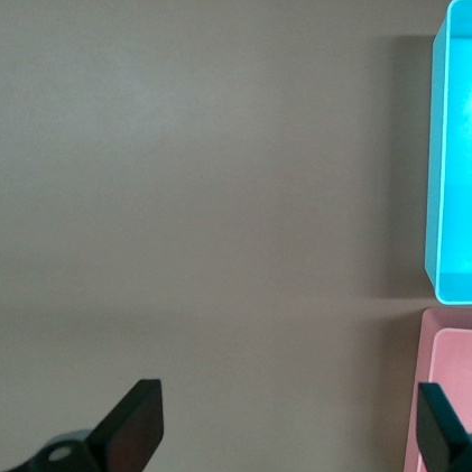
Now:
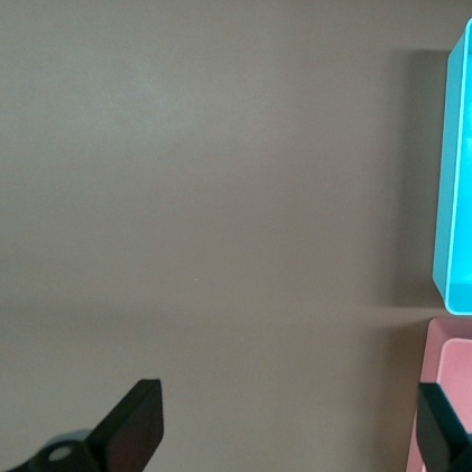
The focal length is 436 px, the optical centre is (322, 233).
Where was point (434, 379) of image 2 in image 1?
[429, 370]
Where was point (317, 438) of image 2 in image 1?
[314, 433]
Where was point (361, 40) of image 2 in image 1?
[344, 28]
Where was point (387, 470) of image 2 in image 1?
[385, 462]
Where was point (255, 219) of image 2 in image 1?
[242, 214]
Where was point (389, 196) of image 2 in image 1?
[378, 187]
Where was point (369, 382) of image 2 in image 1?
[364, 375]
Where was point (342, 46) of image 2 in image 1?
[324, 35]
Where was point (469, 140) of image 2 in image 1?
[456, 127]
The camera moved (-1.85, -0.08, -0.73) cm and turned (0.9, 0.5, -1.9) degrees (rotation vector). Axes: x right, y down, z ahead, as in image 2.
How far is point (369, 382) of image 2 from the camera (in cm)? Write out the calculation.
Same point in image 1: (364, 375)
Lens distortion: small
Corrected for the turn = (364, 375) rotated by (-0.9, -0.5, 1.9) degrees = (356, 384)
Parallax in x = 356 - 369 = -13 px
Pixels from centre = 356 - 322 = 34 px
Depth = (focal length * move right - pixels from centre * move ahead) / parallax = (436 * (-1.85) - 34 * (-0.73)) / (-13) = (-806.6 - (-24.82)) / (-13) = -781.78 / (-13) = 60.1 cm
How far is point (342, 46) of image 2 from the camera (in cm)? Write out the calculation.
Same point in image 1: (324, 35)
Lens distortion: small
Corrected for the turn = (324, 35) rotated by (-0.9, -0.5, 1.9) degrees = (327, 43)
Parallax in x = 327 - 342 = -15 px
Pixels from centre = 327 - 322 = 5 px
Depth = (focal length * move right - pixels from centre * move ahead) / parallax = (436 * (-1.85) - 5 * (-0.73)) / (-15) = (-806.6 - (-3.65)) / (-15) = -802.95 / (-15) = 53.5 cm
